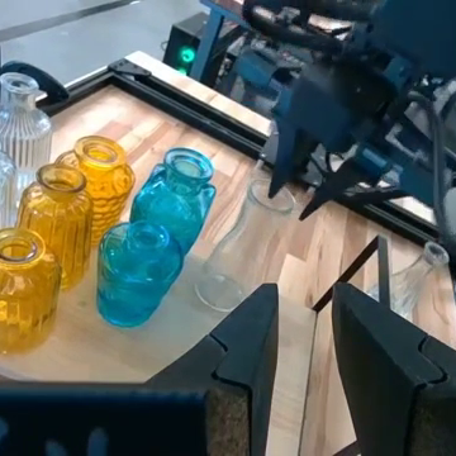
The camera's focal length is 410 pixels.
Seen from the camera, the teal-blue vase located at (174, 200) lies at a depth of 0.369 m.
Seen from the camera, the yellow vase located at (56, 213) lies at a depth of 0.316 m.
Seen from the camera, the amber-yellow vase located at (13, 266) lies at a depth of 0.270 m.
